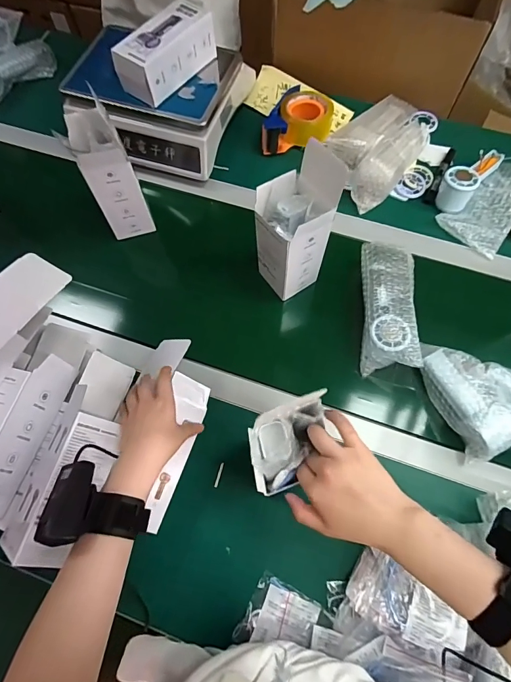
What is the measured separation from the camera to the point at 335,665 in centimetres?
37.8

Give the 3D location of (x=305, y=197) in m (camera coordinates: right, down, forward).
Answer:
(0.066, -0.188, 0.503)

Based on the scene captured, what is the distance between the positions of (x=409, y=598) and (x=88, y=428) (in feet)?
1.388

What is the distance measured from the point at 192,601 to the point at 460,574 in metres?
0.351

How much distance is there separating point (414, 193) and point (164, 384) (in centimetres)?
56.6

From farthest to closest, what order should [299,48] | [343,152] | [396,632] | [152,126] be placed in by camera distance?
[299,48] → [343,152] → [152,126] → [396,632]

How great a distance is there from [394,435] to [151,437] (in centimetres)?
38.7

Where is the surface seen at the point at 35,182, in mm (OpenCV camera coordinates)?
(-453, -326, 793)

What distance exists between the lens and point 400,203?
0.703 metres

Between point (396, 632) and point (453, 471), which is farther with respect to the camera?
point (453, 471)

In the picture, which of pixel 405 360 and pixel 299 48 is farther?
pixel 299 48

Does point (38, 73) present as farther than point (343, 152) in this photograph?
Yes

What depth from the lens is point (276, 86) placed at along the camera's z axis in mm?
805

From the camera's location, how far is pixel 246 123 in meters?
0.761

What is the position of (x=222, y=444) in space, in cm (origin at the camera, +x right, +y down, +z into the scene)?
(-4.7, 14.8, 55.8)

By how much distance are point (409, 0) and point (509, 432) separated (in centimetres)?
103.0

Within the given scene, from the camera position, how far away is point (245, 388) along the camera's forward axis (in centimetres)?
57.2

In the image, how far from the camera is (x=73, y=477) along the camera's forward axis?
364 millimetres

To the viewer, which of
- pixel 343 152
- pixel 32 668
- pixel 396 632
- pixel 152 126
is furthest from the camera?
pixel 343 152

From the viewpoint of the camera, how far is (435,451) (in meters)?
0.568

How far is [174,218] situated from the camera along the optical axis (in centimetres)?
85.5

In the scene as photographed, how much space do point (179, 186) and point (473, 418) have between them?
24.05 inches

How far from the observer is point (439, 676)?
0.419 m
